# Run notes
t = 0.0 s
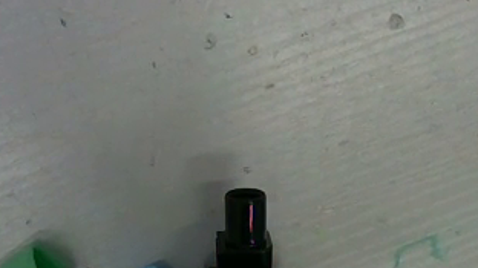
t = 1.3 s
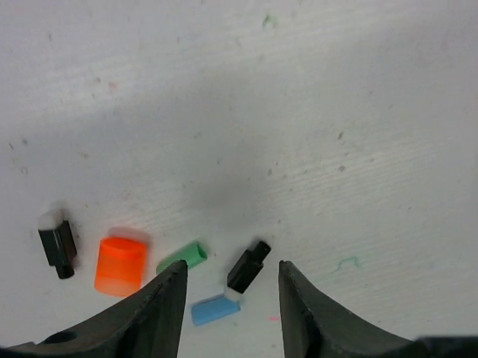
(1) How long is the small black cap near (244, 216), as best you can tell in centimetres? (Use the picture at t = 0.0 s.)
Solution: At its longest, the small black cap near (244, 216) measures roughly 1.3 cm.
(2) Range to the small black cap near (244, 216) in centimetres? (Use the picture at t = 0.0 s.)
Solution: The small black cap near (244, 216) appears at a camera distance of 13.4 cm.
